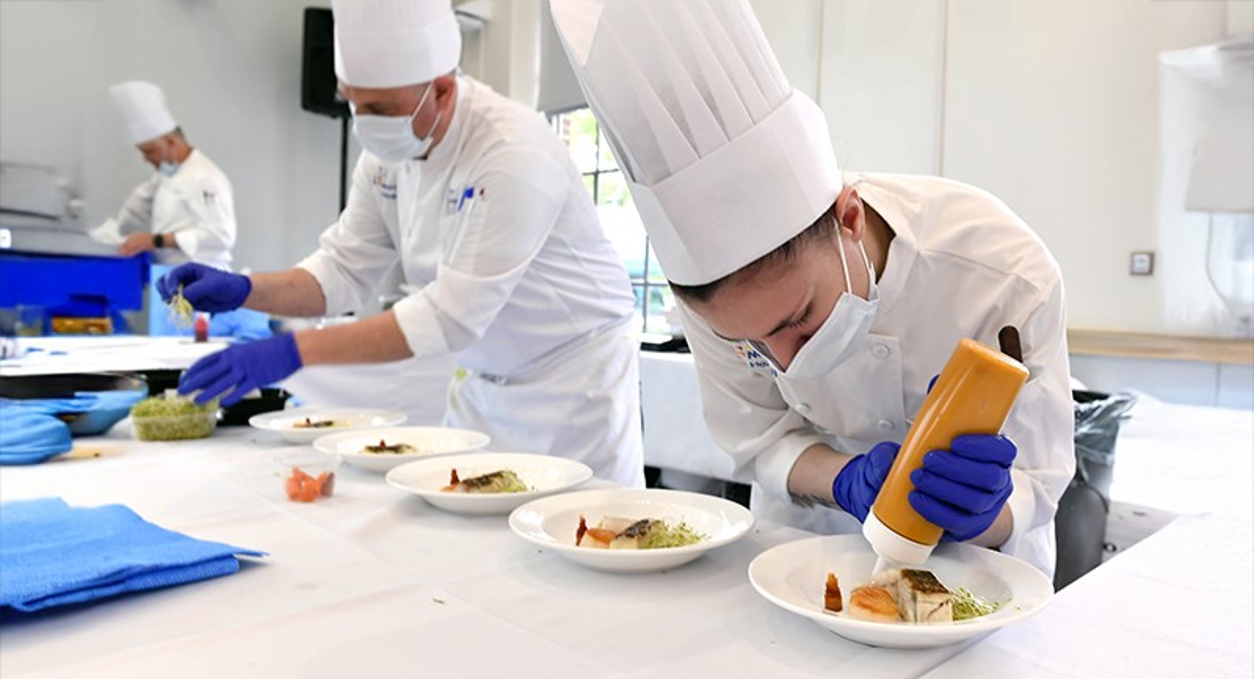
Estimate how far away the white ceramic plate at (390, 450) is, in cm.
174.8
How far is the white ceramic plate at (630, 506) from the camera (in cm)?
118.5
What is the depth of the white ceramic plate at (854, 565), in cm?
95.2
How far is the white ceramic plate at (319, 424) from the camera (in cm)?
200.6
